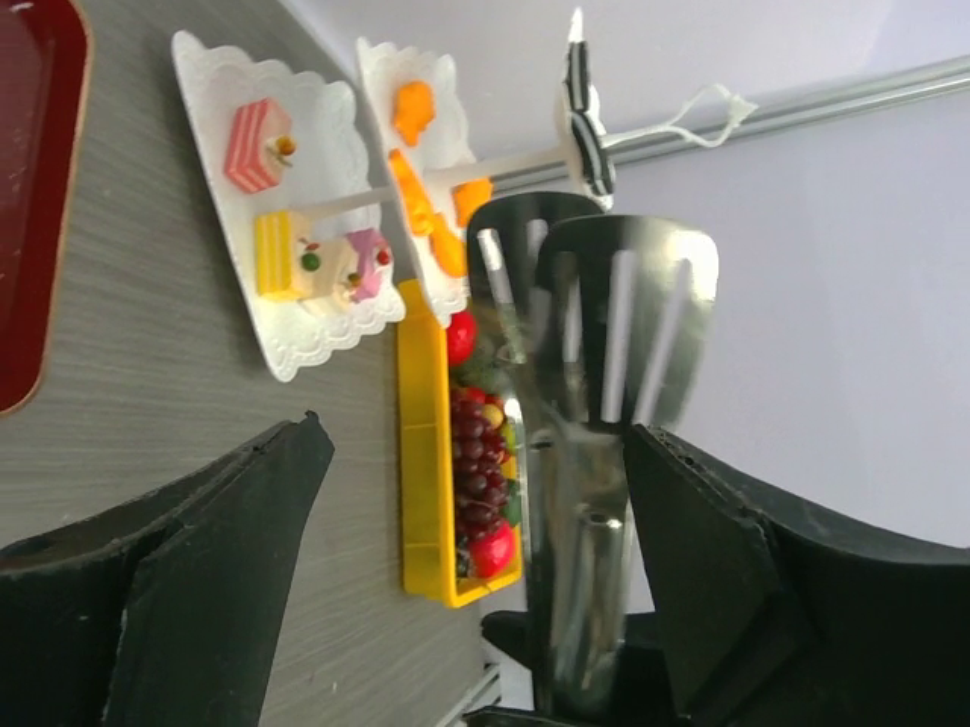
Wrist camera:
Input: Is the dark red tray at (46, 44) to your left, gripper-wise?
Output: yes
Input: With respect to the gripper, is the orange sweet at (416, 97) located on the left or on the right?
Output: left
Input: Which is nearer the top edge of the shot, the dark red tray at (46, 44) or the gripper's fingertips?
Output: the dark red tray at (46, 44)
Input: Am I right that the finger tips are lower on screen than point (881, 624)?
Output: no
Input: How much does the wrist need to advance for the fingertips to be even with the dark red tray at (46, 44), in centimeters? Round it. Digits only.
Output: 26
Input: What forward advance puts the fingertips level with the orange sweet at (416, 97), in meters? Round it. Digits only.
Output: 0.35
